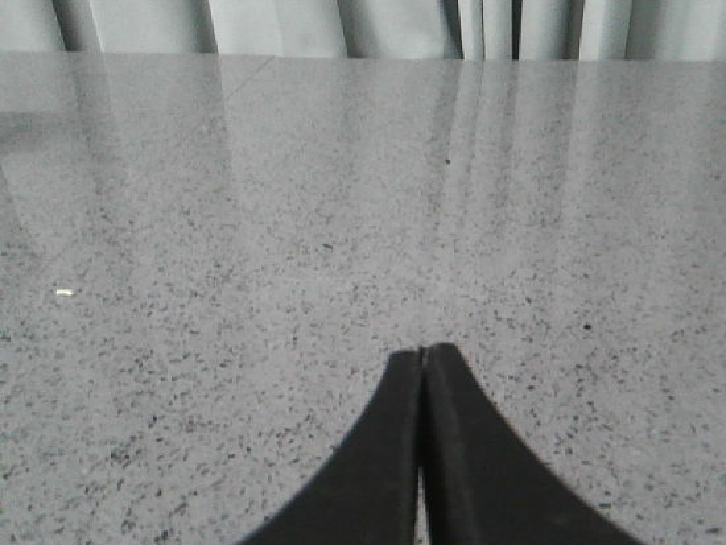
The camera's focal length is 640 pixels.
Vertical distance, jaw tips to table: 78 mm
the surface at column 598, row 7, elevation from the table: 46 mm
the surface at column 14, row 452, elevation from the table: 0 mm
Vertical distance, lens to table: 161 mm
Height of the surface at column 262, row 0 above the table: 53 mm
